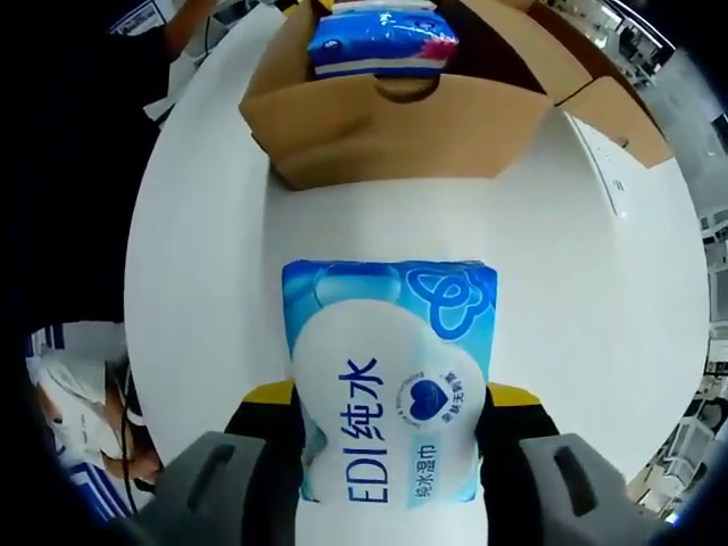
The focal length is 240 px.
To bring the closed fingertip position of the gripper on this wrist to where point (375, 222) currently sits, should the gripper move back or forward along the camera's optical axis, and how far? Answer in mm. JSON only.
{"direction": "forward", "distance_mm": 35}

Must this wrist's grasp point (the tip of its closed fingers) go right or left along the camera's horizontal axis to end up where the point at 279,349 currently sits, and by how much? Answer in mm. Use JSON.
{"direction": "left", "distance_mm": 82}

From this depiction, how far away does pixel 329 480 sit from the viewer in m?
0.067

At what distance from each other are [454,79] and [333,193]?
11.7cm

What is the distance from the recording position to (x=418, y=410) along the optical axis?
70 mm

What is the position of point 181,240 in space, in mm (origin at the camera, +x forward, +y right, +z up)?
(166, -187, 35)

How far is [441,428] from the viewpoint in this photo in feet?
0.229

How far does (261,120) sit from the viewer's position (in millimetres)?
88

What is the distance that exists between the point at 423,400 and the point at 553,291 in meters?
0.150

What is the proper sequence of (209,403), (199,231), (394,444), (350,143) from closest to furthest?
(394,444)
(350,143)
(209,403)
(199,231)

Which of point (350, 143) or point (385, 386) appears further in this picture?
point (350, 143)

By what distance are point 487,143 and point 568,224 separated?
0.371 feet

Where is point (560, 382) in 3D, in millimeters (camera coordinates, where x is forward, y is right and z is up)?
(143, 148, -86)

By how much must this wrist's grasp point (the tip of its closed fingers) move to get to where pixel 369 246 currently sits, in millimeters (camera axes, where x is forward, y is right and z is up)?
(33, -19, 77)

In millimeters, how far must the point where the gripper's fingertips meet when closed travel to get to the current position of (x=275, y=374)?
90

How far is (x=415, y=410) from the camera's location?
0.070 m

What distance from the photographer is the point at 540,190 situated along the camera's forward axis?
0.541ft

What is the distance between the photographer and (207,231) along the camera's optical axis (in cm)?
16.6

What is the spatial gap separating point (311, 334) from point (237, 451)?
4.7 centimetres

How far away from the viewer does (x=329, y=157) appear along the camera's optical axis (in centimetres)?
13.1

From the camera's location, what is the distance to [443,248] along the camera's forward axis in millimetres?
159

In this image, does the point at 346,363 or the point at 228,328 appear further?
the point at 228,328

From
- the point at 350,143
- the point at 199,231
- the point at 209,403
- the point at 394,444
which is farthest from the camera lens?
the point at 199,231

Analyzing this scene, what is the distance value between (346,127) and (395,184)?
2.64 inches

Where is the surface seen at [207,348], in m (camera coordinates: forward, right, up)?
(0.153, -0.141, -0.058)

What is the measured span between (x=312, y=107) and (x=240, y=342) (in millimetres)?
161
